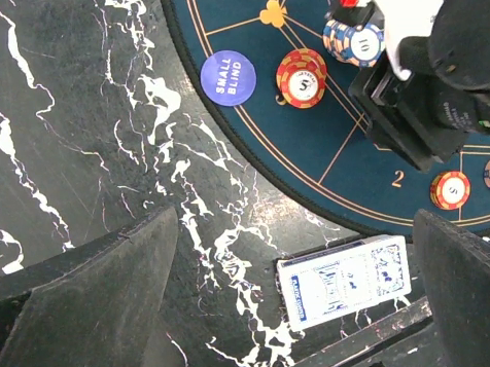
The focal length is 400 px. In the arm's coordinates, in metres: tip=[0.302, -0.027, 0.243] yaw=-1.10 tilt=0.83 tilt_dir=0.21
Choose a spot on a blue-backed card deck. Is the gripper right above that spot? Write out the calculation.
Blue-backed card deck: at (335, 282)
Where the gripper would land: (227, 169)
Offset right in the picture ≈ 0.099 m
Offset up in the picture ≈ -0.109 m
Picture right, in the arm's axes = (cos(yaw), sin(yaw)) = (cos(-1.10), sin(-1.10)) = (0.454, -0.891)
Picture up, in the arm's axes = (-sin(yaw), cos(yaw)) = (0.891, 0.454)
Move = offset right * picture right + offset up * picture up = 0.099 * (0.454, -0.891) + (-0.109) * (0.891, 0.454) = (-0.052, -0.138) m
New position = tip + move = (0.302, -0.027) + (-0.052, -0.138) = (0.250, -0.165) m
Distance to move = sqrt((-0.052)^2 + (-0.138)^2) = 0.147 m
Lined up (within 0.02 m)? 0.147 >= 0.02, so no
